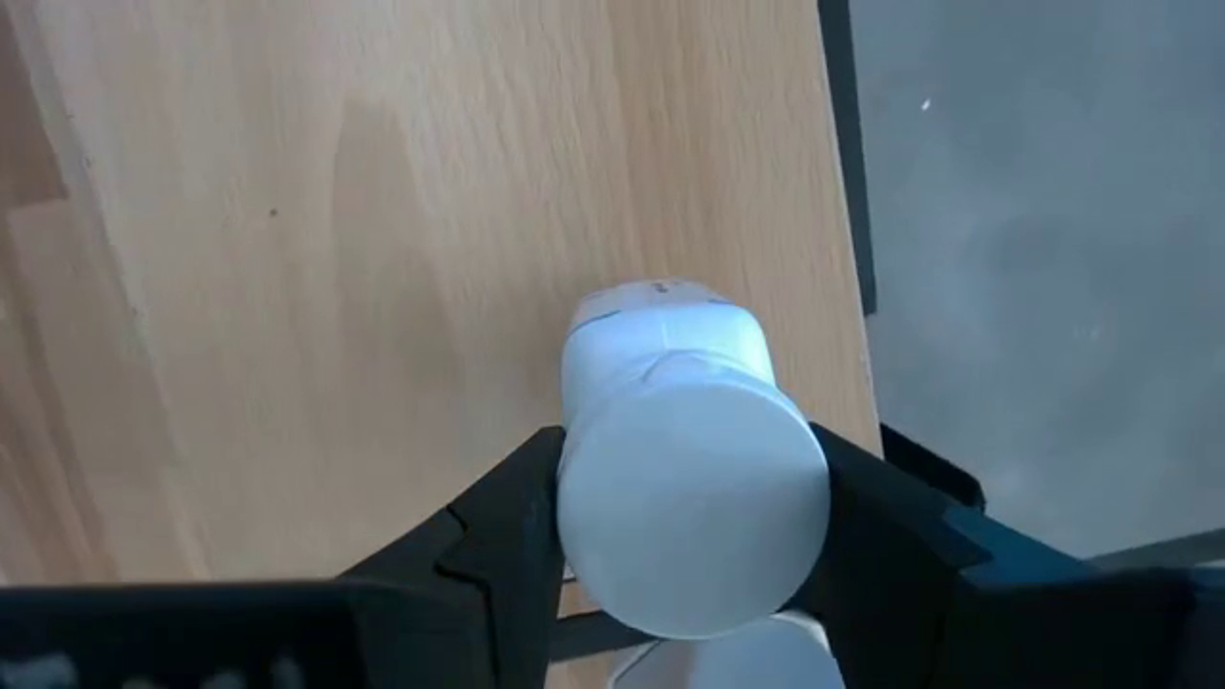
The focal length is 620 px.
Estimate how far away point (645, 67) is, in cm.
16.8
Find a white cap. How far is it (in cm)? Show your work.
Position in the image: (691, 475)
Endpoints: (578, 578), (807, 424)
Apparent size = √((807 - 578)² + (578 - 424)²) = 276 px
Physical size ≈ 3.7 cm
Depth = focal length × physical size / apparent size = 620 × 3.7 / 276 = 8.3 cm
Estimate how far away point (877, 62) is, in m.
1.121
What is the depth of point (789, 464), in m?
0.083
